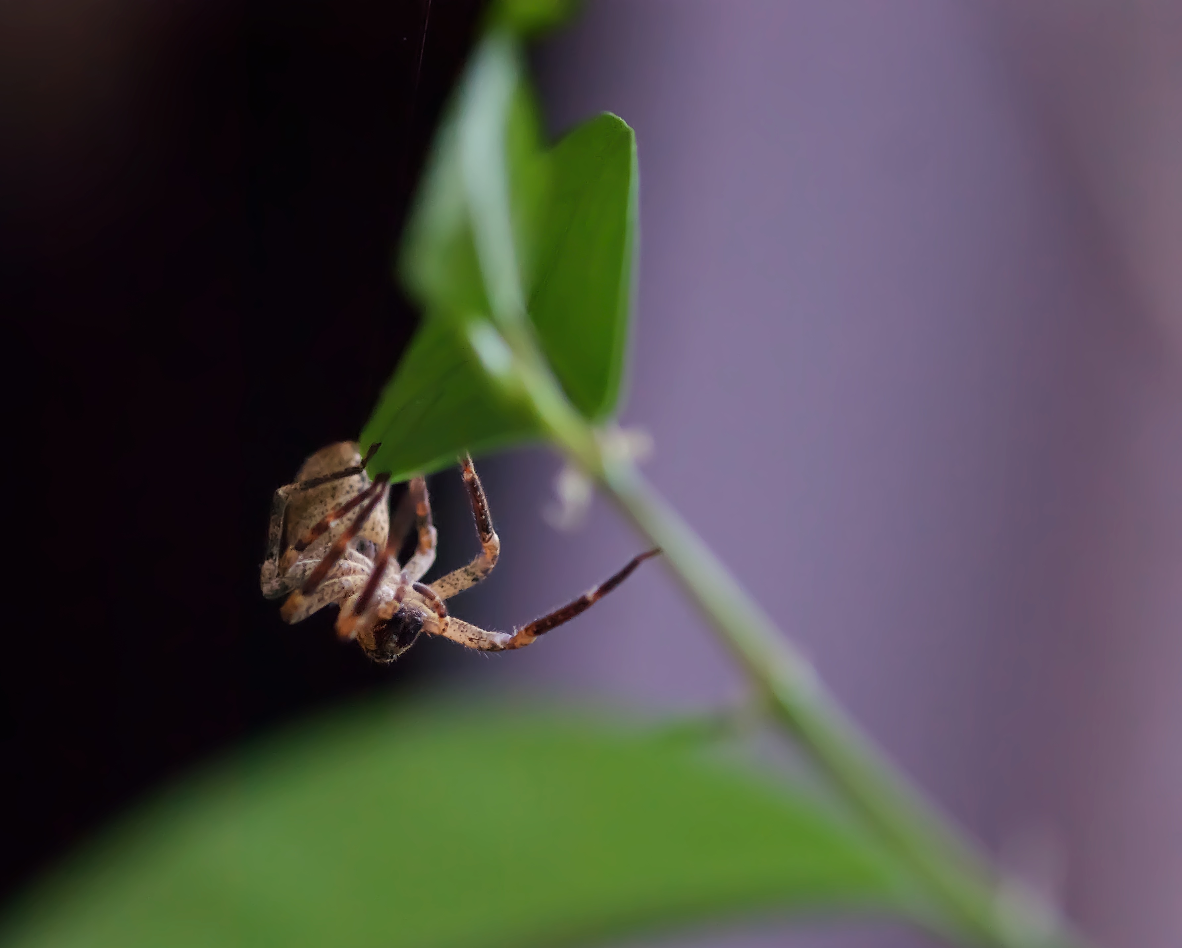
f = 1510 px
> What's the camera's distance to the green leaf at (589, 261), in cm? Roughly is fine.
The estimated depth of the green leaf at (589, 261) from the camera is 8 centimetres.
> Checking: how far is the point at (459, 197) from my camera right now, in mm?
The depth of the point at (459, 197) is 81 millimetres.
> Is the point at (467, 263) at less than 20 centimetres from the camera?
Yes
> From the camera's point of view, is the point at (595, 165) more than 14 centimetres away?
No
